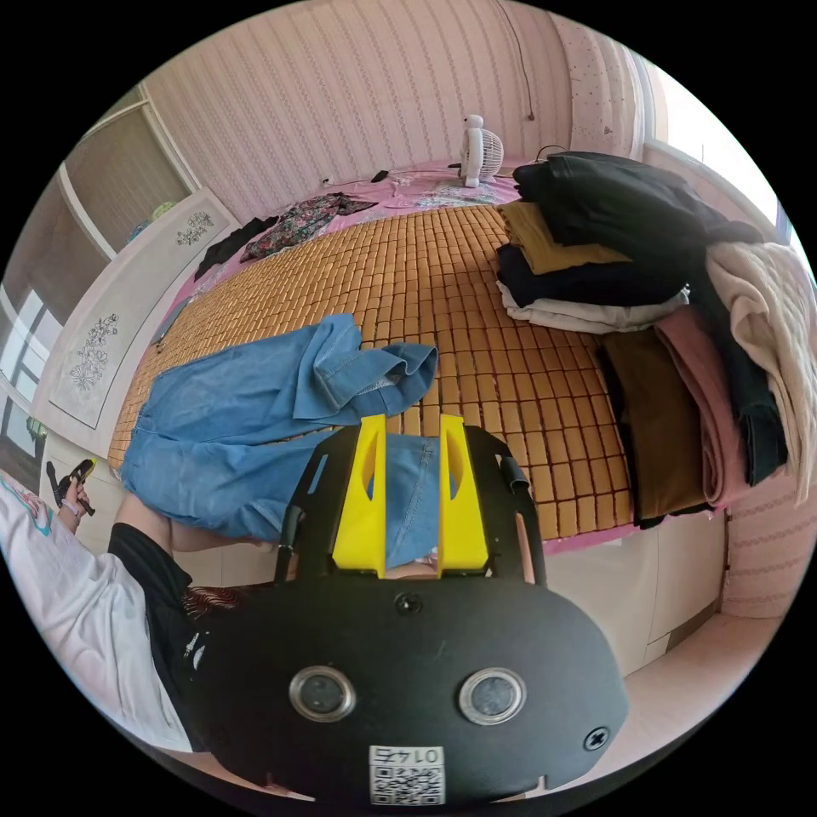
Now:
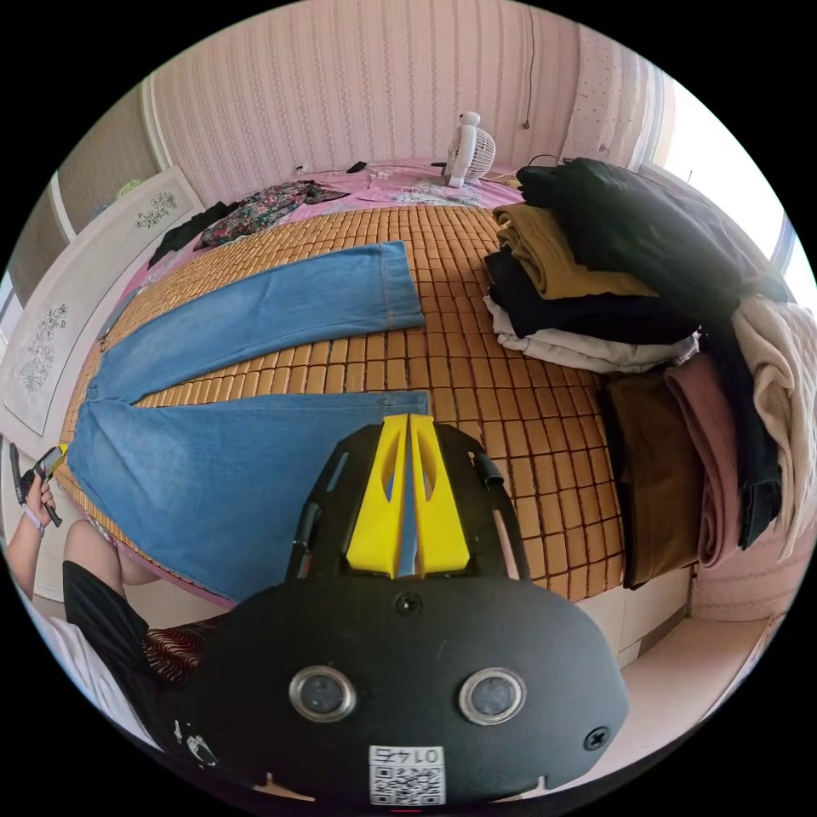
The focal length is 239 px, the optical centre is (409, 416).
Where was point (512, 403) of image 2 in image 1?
[521, 360]
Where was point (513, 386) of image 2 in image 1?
[522, 348]
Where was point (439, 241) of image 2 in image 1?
[459, 238]
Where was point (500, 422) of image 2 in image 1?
[511, 375]
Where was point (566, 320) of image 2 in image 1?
[556, 289]
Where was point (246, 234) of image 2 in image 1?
[289, 245]
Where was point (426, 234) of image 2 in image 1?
[448, 234]
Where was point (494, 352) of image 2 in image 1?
[505, 323]
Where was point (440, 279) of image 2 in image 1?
[460, 270]
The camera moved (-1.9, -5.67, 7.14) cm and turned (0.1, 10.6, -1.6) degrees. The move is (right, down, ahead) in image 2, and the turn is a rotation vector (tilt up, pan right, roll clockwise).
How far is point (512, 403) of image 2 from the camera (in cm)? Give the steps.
Same point in image 1: (521, 360)
Lens distortion: too large to triangulate
Estimated depth ≈ 25.0 cm
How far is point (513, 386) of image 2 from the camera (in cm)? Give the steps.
Same point in image 1: (522, 348)
Lens distortion: too large to triangulate
Estimated depth ≈ 26.0 cm
